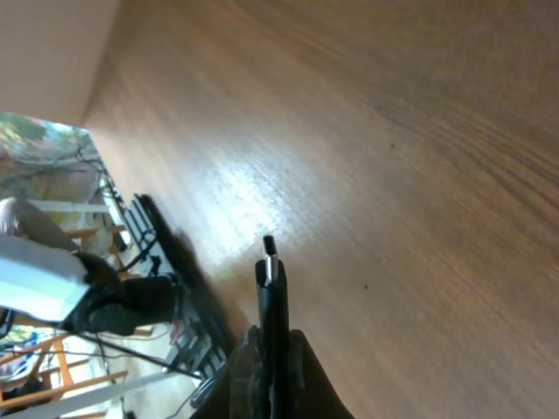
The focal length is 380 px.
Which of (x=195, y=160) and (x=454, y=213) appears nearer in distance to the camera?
(x=454, y=213)

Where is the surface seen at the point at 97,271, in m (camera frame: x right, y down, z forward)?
(-0.205, 0.070, 0.424)

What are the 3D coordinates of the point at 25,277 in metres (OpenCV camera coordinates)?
(-0.244, 0.065, 0.360)

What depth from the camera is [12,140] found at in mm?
2296

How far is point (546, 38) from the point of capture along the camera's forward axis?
0.863 ft

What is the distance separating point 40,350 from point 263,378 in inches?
111.97

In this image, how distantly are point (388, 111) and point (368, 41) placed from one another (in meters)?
0.075

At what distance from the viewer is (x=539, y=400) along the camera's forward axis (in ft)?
0.836

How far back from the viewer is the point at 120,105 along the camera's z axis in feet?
2.376

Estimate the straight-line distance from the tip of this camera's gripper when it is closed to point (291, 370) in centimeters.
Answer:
2.6

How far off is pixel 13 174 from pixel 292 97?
2362mm

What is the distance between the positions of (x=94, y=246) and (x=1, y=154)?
2.510 feet

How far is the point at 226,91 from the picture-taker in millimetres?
506

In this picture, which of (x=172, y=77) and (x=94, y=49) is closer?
(x=172, y=77)

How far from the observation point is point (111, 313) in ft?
1.414

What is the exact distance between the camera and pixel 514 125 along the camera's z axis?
0.274 metres

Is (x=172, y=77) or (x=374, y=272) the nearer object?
(x=374, y=272)

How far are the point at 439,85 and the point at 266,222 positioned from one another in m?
0.229

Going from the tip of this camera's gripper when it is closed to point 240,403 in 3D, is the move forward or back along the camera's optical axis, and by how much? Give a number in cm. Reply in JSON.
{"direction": "back", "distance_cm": 3.6}

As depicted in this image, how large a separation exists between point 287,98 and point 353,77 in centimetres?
8.7

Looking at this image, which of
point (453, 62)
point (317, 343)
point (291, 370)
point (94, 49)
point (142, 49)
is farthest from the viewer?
point (94, 49)

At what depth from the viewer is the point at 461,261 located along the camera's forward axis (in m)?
0.294

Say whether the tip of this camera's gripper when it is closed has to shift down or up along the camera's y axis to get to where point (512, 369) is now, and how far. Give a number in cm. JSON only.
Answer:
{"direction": "down", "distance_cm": 7.9}

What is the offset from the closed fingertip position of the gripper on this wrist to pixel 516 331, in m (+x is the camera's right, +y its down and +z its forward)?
(0.169, 0.052, 0.171)

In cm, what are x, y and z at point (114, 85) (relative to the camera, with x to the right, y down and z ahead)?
(-32.9, -24.7, 75.1)

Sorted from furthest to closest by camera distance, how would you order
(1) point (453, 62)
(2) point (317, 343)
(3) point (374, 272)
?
(2) point (317, 343) > (3) point (374, 272) > (1) point (453, 62)

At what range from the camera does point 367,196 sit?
0.354 meters
